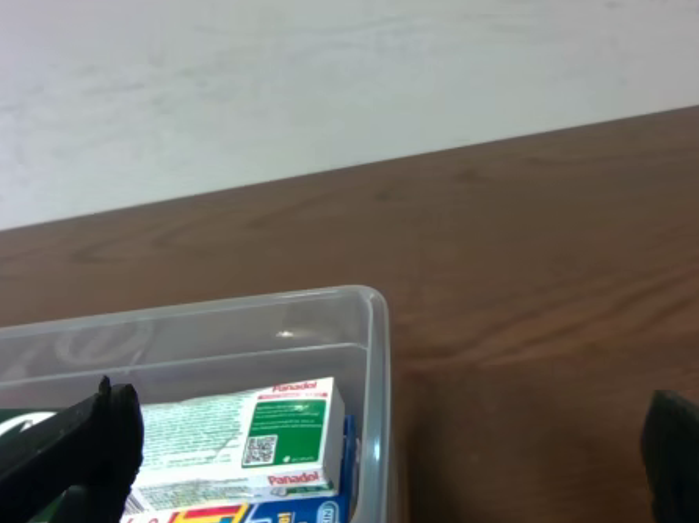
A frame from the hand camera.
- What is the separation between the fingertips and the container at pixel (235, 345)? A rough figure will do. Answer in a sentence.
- The gap from the gripper tips to the container at pixel (235, 345) is around 0.20 meters.
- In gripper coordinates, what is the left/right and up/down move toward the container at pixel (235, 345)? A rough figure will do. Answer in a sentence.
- The alignment correction needed for the container at pixel (235, 345) in the gripper's own frame is 0.09 meters left and 0.09 meters down.
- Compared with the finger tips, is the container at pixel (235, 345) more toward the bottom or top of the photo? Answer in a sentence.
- The container at pixel (235, 345) is nearer the top of the photo than the finger tips.
